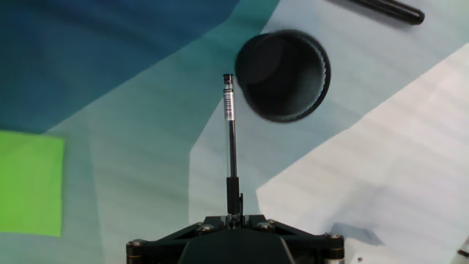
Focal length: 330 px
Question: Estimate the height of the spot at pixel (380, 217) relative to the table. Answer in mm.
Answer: 0

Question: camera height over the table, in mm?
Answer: 420

